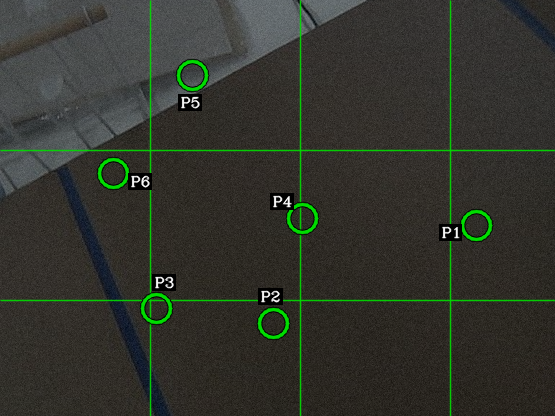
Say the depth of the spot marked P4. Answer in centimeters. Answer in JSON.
{"result_cm": 51.2}

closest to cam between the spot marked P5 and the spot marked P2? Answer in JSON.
{"result": "spot marked P2"}

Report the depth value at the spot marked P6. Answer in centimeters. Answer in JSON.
{"result_cm": 55.6}

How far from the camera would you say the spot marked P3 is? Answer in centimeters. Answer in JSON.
{"result_cm": 49.8}

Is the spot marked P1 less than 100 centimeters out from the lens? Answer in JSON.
{"result": true}

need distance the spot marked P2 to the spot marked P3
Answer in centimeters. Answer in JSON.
{"result_cm": 8.8}

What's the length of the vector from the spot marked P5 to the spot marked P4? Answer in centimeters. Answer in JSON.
{"result_cm": 27.9}

